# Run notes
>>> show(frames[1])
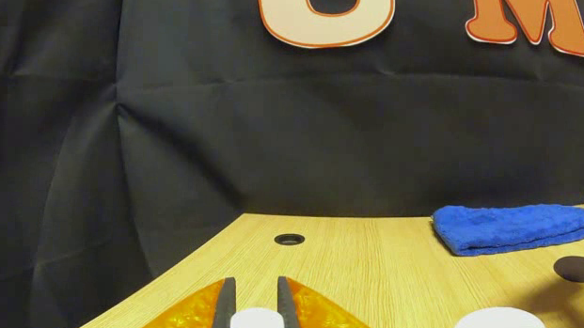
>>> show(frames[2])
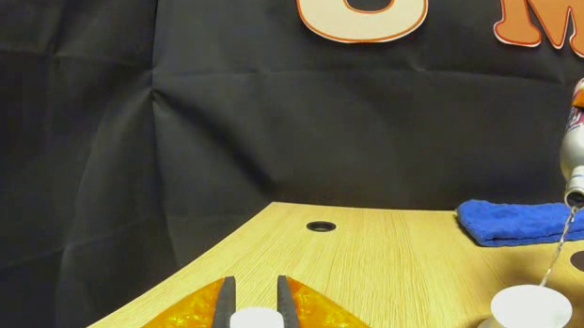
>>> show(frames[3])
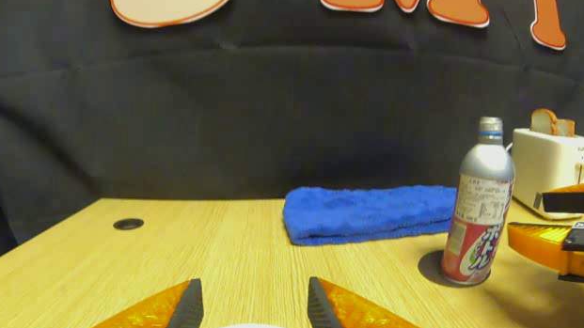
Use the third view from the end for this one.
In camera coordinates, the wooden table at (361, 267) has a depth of 414 millimetres.
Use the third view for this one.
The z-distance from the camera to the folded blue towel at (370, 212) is 455 millimetres.
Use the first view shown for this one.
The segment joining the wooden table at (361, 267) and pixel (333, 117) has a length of 331 millimetres.
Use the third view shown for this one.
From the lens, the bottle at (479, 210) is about 268 millimetres away.
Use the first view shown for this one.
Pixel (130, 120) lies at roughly 608 millimetres from the camera.
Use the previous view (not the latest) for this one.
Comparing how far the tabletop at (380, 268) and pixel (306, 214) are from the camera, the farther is pixel (306, 214).
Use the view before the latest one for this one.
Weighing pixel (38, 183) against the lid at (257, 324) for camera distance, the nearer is the lid at (257, 324).
